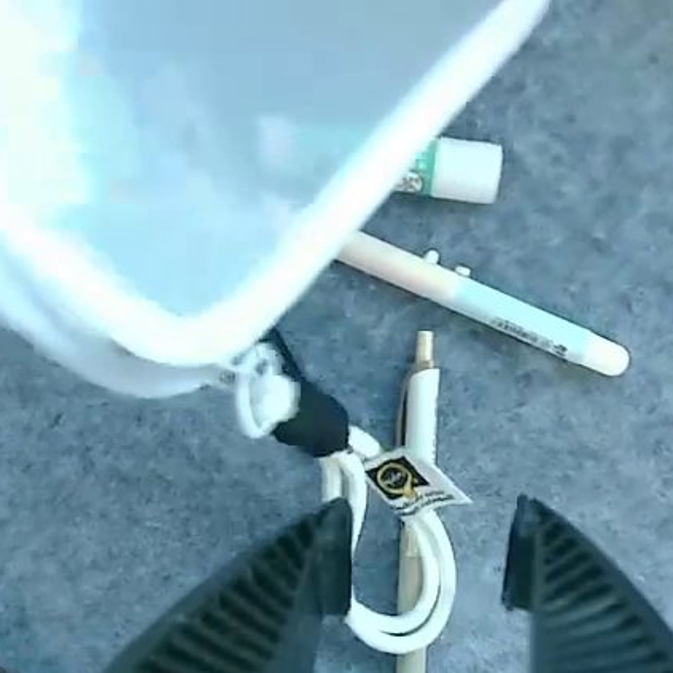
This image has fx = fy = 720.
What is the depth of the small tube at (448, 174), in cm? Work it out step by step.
Actual size ≈ 2.0 cm
Edge pixels: (445, 199), (454, 139)
Size in pixels = sqrt((454 - 445)^2 + (199 - 139)^2) = 61 px
Depth = focal length * actual size / size in pixels = 720 * 2.0 / 61 = 23.6 cm
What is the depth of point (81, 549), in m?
0.255
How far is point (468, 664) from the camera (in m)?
0.256
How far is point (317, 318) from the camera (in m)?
0.257
